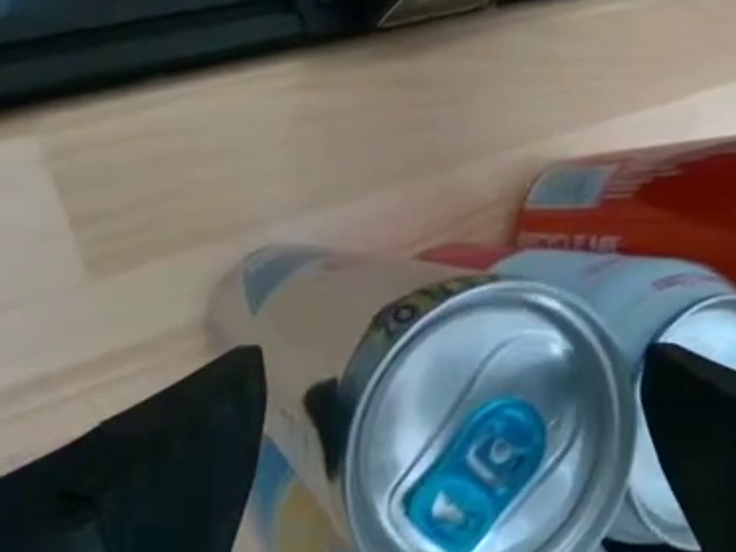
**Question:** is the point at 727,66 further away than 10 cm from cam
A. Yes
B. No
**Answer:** A. Yes

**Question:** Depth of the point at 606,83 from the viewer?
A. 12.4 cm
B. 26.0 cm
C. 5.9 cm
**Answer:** B. 26.0 cm

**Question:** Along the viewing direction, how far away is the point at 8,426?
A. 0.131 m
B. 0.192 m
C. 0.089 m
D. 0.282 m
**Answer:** B. 0.192 m

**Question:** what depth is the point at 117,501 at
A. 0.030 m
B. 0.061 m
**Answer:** B. 0.061 m

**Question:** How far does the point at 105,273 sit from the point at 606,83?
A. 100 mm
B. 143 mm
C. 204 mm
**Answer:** C. 204 mm

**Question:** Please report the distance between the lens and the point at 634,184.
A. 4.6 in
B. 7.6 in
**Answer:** B. 7.6 in

